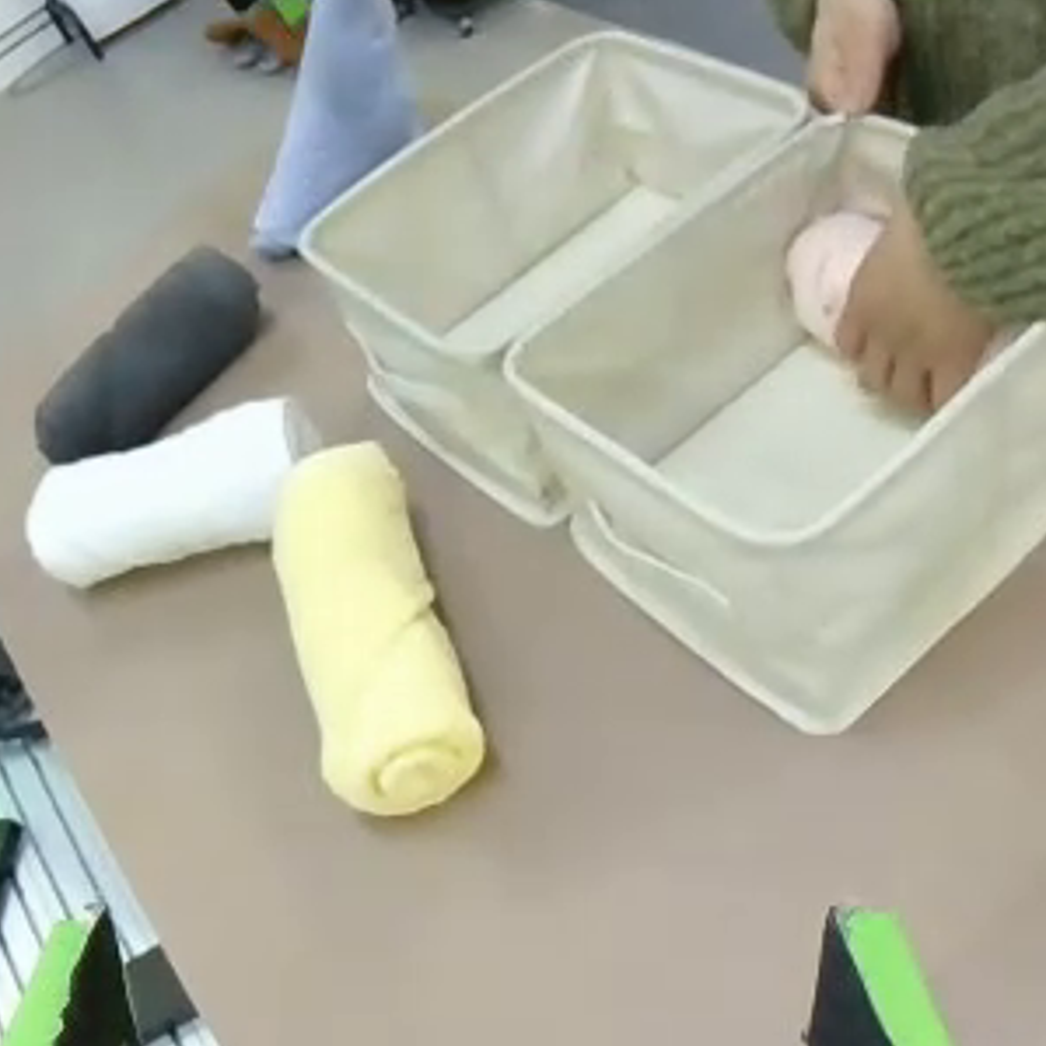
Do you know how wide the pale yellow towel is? Somewhere near 7.6cm.
